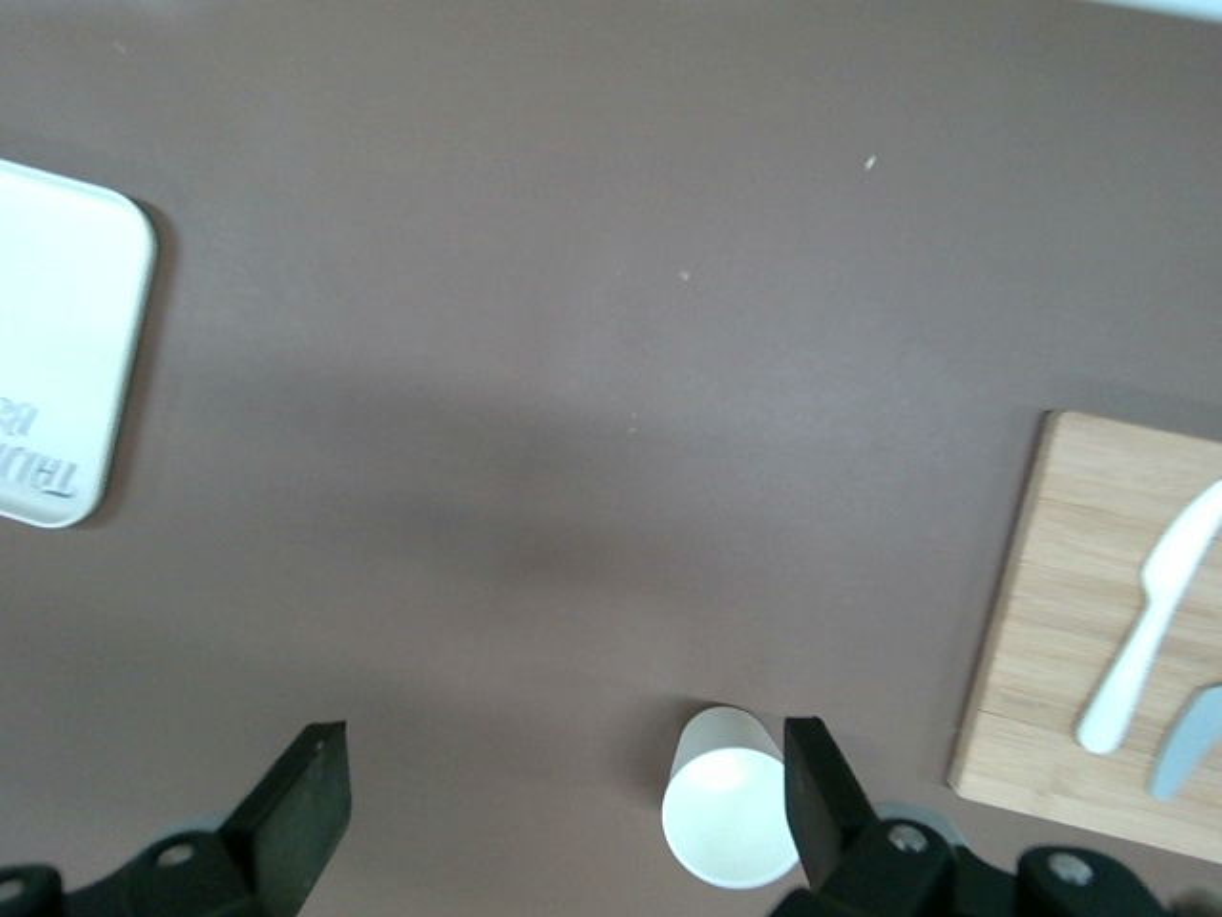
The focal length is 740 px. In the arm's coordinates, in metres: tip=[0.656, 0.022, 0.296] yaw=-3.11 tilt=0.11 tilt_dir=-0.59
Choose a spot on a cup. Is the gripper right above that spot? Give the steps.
Cup: at (726, 822)
Where the gripper would land: (636, 533)
Gap right in the image ≈ 0.052 m
Gap up in the image ≈ -0.162 m
Image right, in the arm's axes = (cos(yaw), sin(yaw)) = (cos(-3.11), sin(-3.11)) = (-1.000, -0.032)
Image up, in the arm's axes = (-sin(yaw), cos(yaw)) = (0.032, -1.000)
Move = gap right × image right + gap up × image up = 0.052 × (-1.000, -0.032) + (-0.162) × (0.032, -1.000) = (-0.057, 0.160) m
Target = tip + move = (0.656, 0.022) + (-0.057, 0.160) = (0.599, 0.182) m
Distance to move = √((-0.057)² + 0.160²) = 0.170 m
Lined up (within 0.02 m)? 0.170 ≥ 0.02, so no
